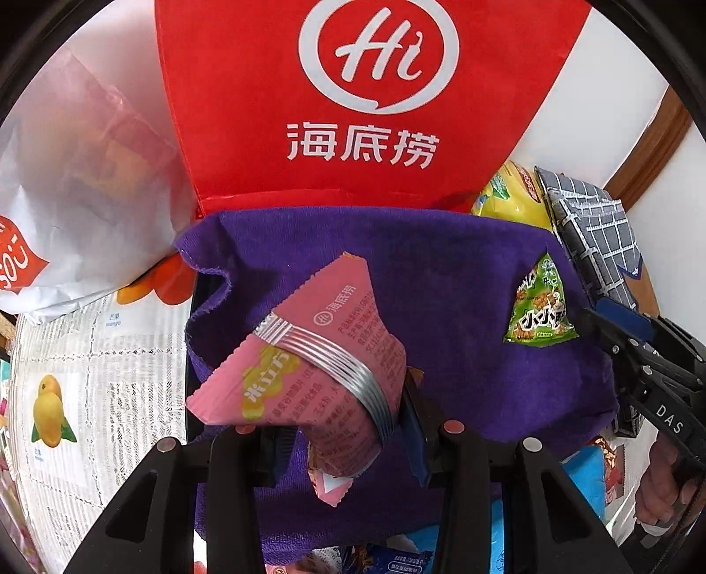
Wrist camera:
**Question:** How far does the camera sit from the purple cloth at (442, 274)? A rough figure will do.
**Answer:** 0.21 m

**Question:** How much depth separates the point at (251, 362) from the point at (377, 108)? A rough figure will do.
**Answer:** 0.05 m

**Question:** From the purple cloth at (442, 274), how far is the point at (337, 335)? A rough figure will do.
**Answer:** 0.16 m

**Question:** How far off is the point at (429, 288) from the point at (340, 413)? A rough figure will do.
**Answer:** 0.15 m

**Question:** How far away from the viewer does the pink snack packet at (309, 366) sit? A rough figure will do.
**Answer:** 0.07 m

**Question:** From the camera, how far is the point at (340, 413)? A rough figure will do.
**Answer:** 0.07 m

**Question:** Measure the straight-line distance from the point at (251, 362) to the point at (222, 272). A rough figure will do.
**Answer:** 0.09 m

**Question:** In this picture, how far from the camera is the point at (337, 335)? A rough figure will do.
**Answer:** 0.08 m

